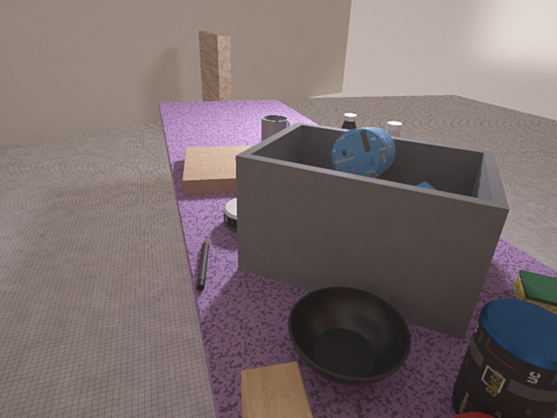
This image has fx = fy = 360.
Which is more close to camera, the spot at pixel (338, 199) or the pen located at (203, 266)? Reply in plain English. Comparing the spot at pixel (338, 199) with the pen located at (203, 266), the nearer to the camera is the spot at pixel (338, 199).
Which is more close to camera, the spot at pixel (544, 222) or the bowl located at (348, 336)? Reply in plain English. Comparing the spot at pixel (544, 222) with the bowl located at (348, 336), the nearer to the camera is the bowl located at (348, 336).
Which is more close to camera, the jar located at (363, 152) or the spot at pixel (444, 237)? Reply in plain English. Comparing the jar located at (363, 152) with the spot at pixel (444, 237), the nearer to the camera is the spot at pixel (444, 237).
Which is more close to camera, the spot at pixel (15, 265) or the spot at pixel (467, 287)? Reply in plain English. Comparing the spot at pixel (15, 265) with the spot at pixel (467, 287), the nearer to the camera is the spot at pixel (467, 287).
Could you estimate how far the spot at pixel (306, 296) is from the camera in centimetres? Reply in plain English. From where the picture was taken, the spot at pixel (306, 296) is about 41.0 centimetres away.
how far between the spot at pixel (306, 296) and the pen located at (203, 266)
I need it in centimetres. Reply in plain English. The pen located at (203, 266) lies at a distance from the spot at pixel (306, 296) of about 16.7 centimetres.
